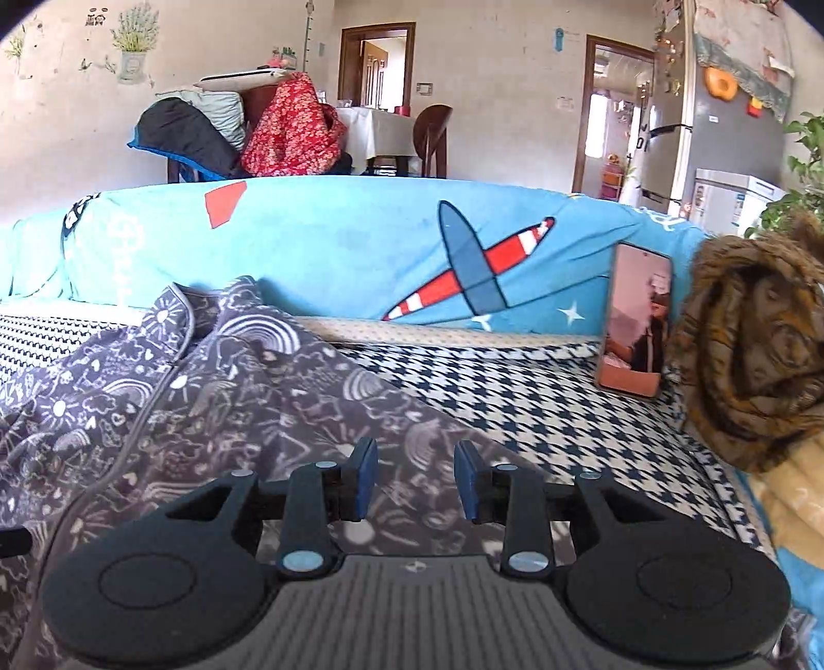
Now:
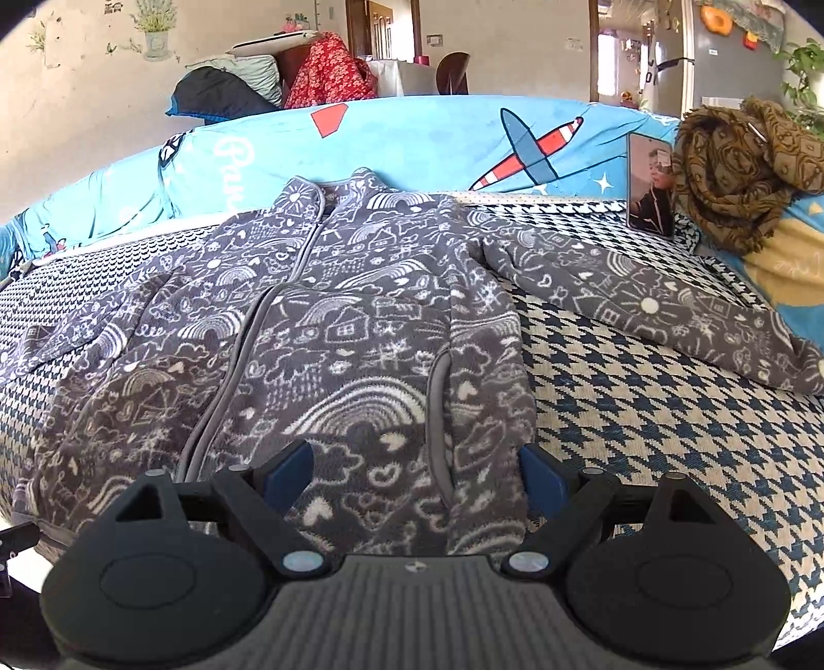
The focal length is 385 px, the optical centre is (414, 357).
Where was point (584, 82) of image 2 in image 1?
[572, 145]
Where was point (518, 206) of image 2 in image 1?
[445, 350]
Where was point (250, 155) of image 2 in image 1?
[139, 240]
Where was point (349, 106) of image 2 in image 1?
[247, 188]
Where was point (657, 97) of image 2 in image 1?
[647, 165]
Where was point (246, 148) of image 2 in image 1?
[137, 231]
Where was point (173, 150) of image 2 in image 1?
[76, 218]
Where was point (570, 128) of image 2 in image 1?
[535, 233]
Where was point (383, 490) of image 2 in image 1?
out of view
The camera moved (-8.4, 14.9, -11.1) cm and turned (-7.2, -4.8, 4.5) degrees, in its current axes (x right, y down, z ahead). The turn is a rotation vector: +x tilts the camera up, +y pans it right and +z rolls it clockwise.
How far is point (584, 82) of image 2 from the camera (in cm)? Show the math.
Same point in image 1: (572, 145)
Lens distortion: too large to triangulate
Depth ≈ 272.9 cm
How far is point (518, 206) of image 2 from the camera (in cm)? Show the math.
Same point in image 1: (445, 350)
Lens distortion: too large to triangulate
Depth ≈ 49.3 cm
